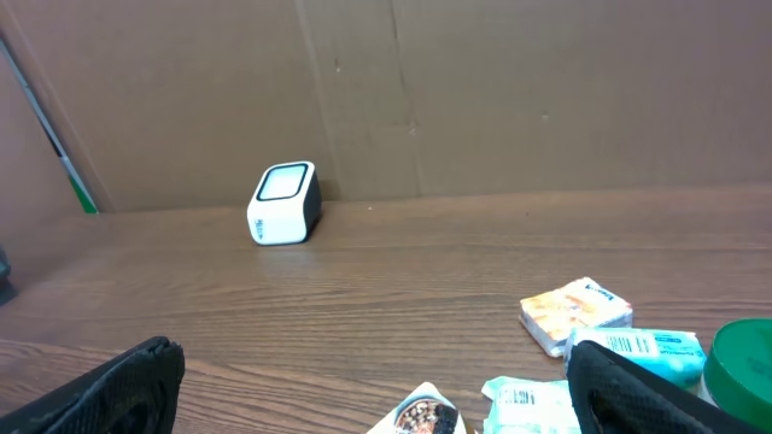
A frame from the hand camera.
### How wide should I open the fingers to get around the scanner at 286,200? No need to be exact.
0.11m

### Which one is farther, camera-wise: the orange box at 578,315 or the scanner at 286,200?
the scanner

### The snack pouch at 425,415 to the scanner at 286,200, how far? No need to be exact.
0.39m

